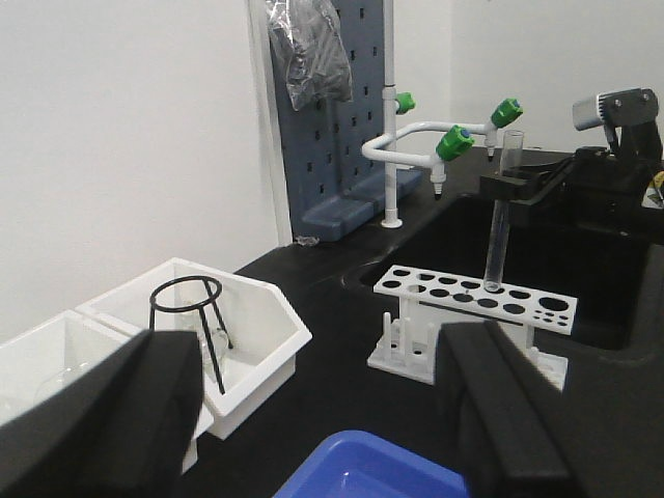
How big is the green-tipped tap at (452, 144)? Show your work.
Actual size ≈ 5.6 cm
Edge pixels: (440, 157), (467, 131)
Apparent size = sqrt((467 - 440)^2 + (157 - 131)^2) = 37 px
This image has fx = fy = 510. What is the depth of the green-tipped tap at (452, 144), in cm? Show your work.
Distance = focal length * actual size / apparent size = 510 * 5.6 / 37 = 77.2 cm
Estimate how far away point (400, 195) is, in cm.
118.7
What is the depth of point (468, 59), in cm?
153.3
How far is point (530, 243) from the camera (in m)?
1.129
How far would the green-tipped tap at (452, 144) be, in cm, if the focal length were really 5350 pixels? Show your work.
Distance = focal length * actual size / apparent size = 5350 * 5.6 / 37 = 809.7 cm
